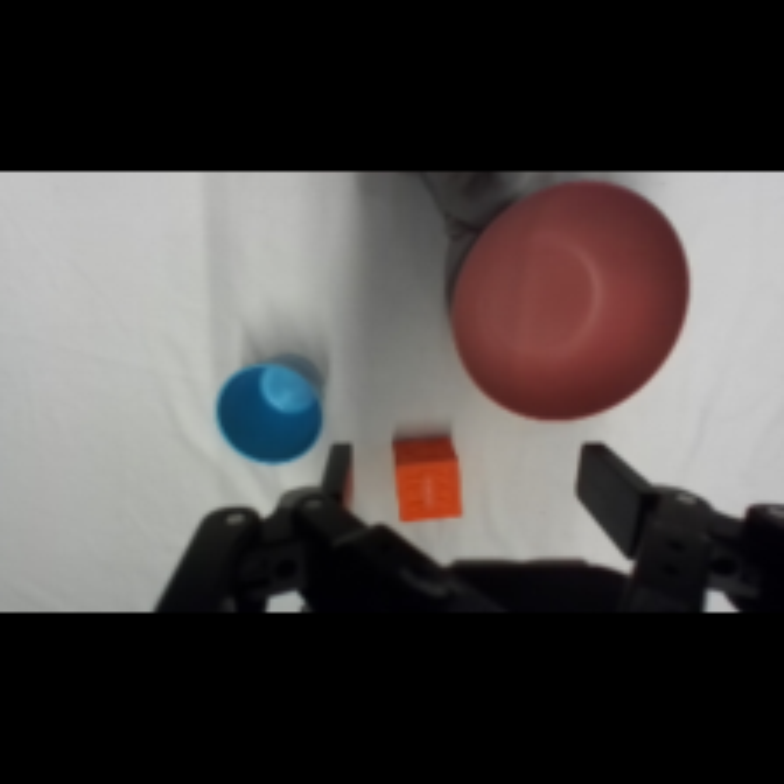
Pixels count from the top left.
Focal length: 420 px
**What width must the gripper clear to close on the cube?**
~5.4 cm

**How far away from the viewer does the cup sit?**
~38.3 cm

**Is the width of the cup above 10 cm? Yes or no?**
no

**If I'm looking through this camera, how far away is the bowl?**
~36.7 cm

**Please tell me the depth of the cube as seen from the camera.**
~36.2 cm

